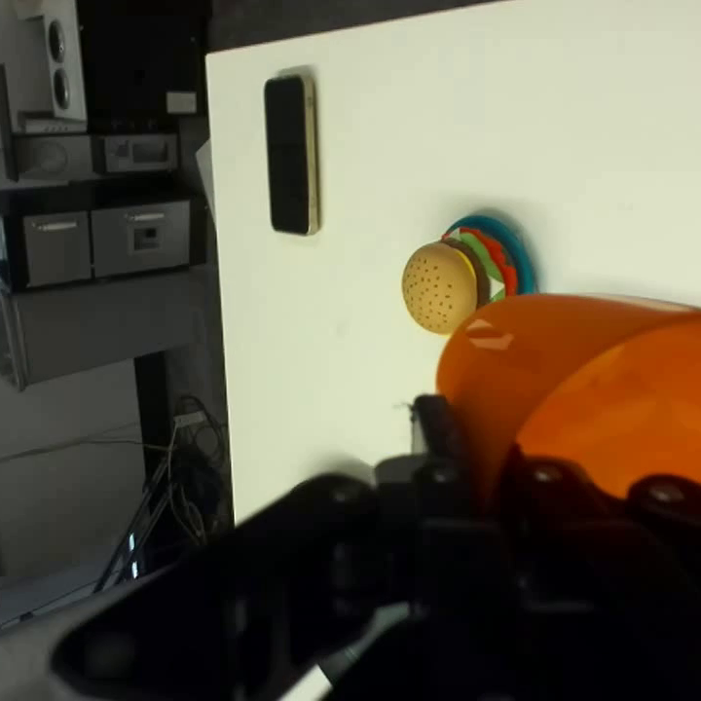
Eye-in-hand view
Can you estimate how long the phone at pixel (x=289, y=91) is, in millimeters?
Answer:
143 millimeters.
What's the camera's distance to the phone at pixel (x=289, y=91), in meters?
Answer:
0.659 meters.
